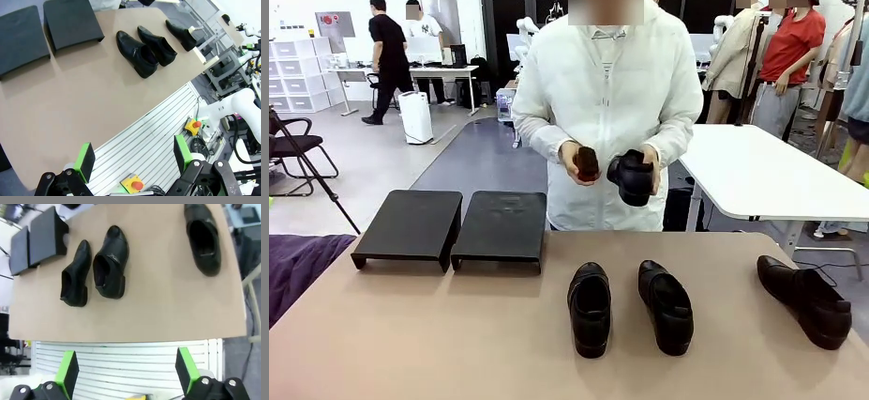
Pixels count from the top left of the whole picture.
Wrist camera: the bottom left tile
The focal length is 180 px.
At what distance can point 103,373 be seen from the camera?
746 millimetres

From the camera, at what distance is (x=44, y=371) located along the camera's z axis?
37.03 inches

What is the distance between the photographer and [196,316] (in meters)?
0.478

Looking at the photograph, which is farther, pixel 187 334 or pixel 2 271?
pixel 2 271

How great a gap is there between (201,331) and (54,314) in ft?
1.950

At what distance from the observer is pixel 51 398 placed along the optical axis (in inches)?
3.40

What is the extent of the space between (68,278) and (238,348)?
1.150 m

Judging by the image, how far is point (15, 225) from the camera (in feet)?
9.123

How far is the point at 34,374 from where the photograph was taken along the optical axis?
3.100 ft

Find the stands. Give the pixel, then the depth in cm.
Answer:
(48,237), 75.1 cm

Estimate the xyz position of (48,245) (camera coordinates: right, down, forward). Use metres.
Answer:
(-0.369, -0.253, 0.752)

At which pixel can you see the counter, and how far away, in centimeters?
(154, 306), 54.1 centimeters

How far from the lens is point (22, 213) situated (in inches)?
127.38

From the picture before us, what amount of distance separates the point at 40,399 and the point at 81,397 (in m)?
0.821

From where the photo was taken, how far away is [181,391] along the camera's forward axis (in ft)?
1.887

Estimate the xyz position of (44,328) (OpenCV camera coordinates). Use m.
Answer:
(-0.394, 0.121, 0.780)

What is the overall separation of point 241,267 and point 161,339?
95.8 cm

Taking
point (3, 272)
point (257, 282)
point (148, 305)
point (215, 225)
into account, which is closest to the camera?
point (215, 225)

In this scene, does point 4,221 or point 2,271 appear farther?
point 2,271
